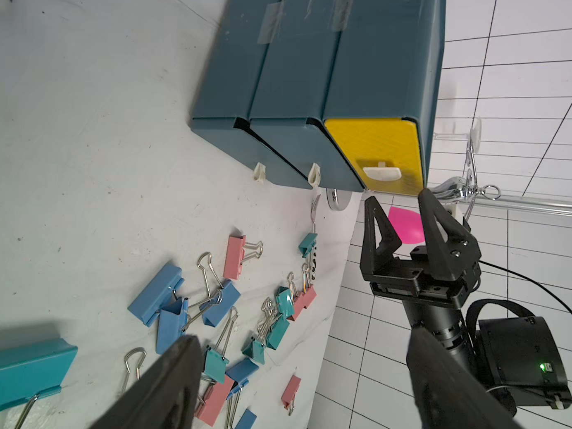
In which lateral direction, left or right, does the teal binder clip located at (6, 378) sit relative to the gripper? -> Left.
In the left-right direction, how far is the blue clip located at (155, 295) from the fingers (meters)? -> Left by 0.134 m.
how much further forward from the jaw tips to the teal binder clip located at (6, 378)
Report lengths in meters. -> 0.040 m.
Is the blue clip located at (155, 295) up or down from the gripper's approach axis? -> Down.
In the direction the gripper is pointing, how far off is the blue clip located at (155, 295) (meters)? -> 0.129 m.
